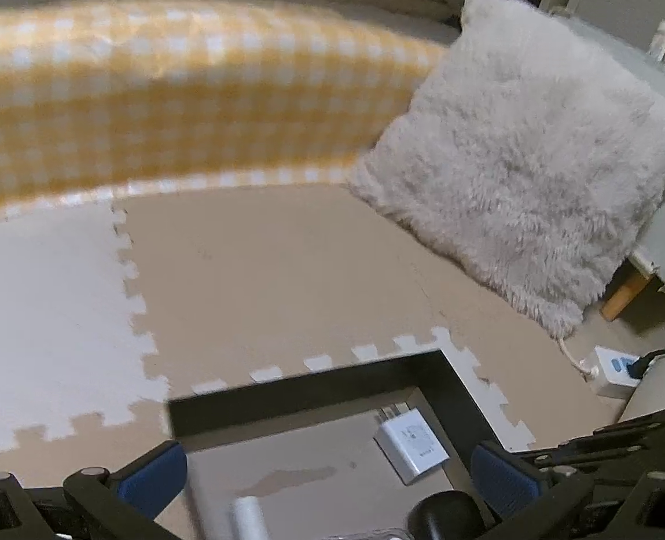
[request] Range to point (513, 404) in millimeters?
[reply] I'd estimate 380 mm.
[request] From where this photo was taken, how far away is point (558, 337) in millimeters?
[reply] Approximately 491 mm.
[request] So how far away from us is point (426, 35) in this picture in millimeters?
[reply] Around 1448 mm.
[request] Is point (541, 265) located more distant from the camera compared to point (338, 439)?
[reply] yes
